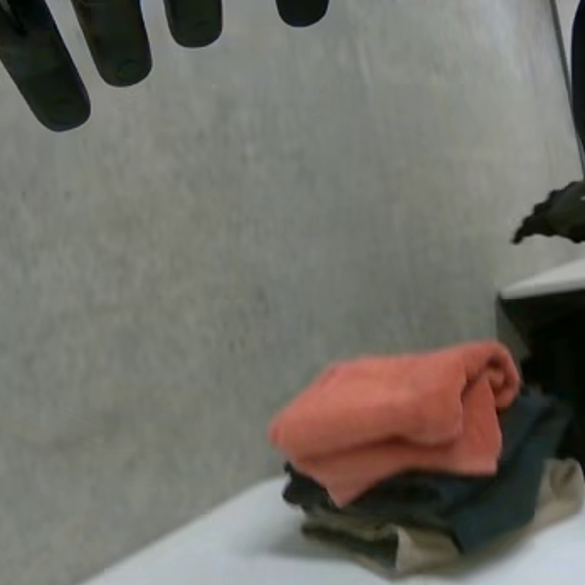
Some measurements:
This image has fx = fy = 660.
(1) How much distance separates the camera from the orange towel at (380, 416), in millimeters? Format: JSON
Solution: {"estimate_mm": 579}
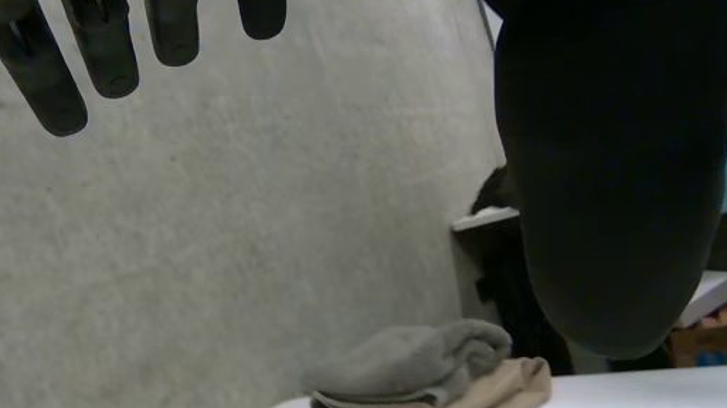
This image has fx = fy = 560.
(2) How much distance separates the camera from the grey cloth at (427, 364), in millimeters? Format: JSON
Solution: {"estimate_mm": 616}
